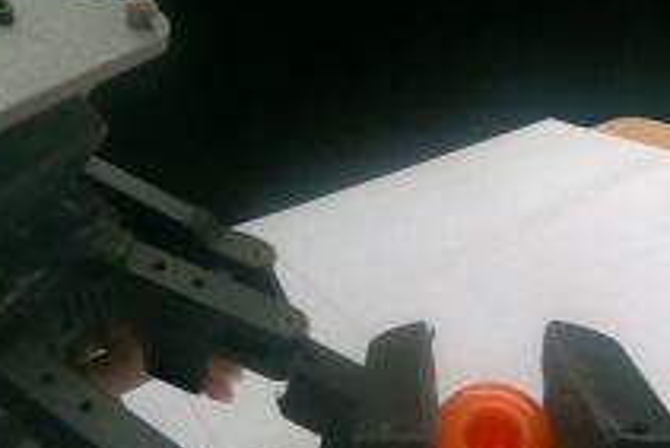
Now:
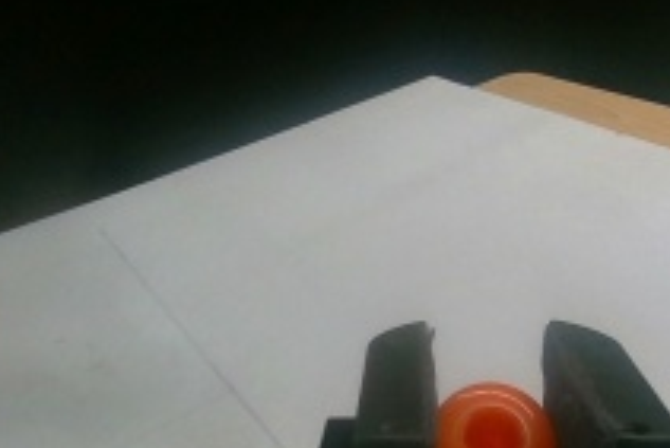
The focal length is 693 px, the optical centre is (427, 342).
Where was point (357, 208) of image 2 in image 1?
[497, 231]
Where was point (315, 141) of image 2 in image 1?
[448, 174]
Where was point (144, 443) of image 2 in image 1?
hidden
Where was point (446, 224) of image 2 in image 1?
[583, 245]
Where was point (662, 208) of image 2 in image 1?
out of view
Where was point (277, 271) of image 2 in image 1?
[432, 282]
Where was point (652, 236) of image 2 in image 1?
out of view
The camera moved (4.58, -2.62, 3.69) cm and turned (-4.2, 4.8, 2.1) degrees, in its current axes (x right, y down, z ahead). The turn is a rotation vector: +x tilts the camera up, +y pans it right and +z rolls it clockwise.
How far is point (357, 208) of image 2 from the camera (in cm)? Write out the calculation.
Same point in image 1: (497, 231)
Lens distortion: small
Without the rotation = (497, 231) rotated by (4.2, -4.8, -2.1) degrees = (434, 177)
Parallax in x = 434 - 357 = 77 px
Pixels from centre = 434 - 427 = 7 px
Depth = (focal length * move right - pixels from centre * move ahead) / parallax = (693 * 4.58 - 7 * 3.69) / 77 = (3173.94 - 25.83) / 77 = 3148.11 / 77 = 40.9 cm
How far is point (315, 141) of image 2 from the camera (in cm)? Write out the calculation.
Same point in image 1: (448, 174)
Lens distortion: small
Without the rotation = (448, 174) rotated by (4.2, -4.8, -2.1) degrees = (382, 119)
Parallax in x = 382 - 315 = 67 px
Pixels from centre = 382 - 427 = -45 px
Depth = (focal length * move right - pixels from centre * move ahead) / parallax = (693 * 4.58 - (-45) * 3.69) / 67 = (3173.94 - (-166.05)) / 67 = 3339.99 / 67 = 49.9 cm
